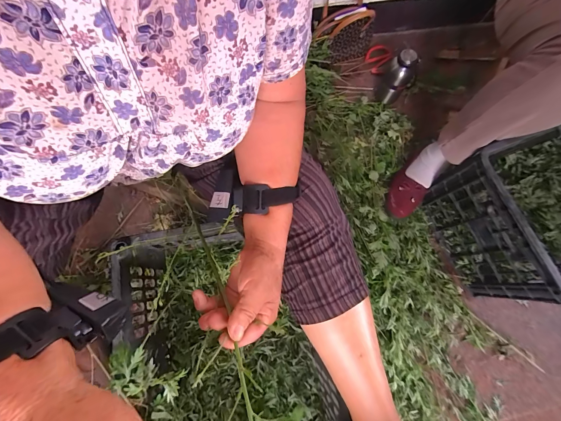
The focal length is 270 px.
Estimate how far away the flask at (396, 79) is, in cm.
81.8
